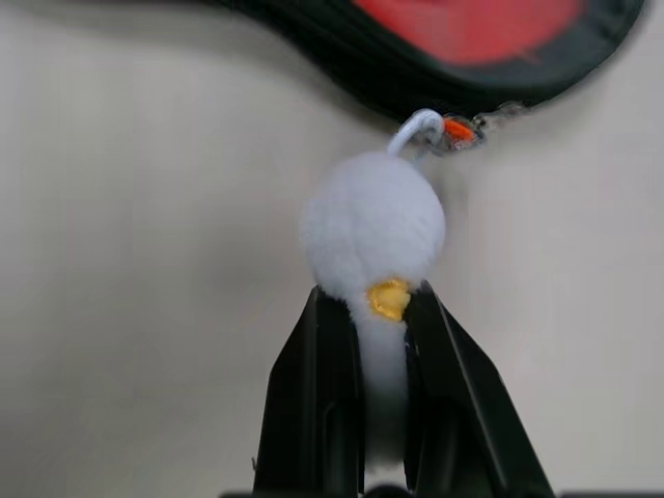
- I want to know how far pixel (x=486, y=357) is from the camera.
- 6.8 centimetres.
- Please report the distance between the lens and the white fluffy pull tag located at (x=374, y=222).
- 7.3 centimetres.
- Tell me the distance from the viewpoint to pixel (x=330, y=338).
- 6.8 centimetres.
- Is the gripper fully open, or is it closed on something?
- The gripper appears to be closed on a fluffy white item held between its two jaws.
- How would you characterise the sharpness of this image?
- Soft and somewhat blurry.
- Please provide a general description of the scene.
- A black two-jawed gripper reaches in from the bottom of the view and holds a fluffy white item with a small yellow patch. The item has a pale cord loop next to a small orange piece, close to a black and red object with a rounded edge at the top. The background is a plain, pale surface.
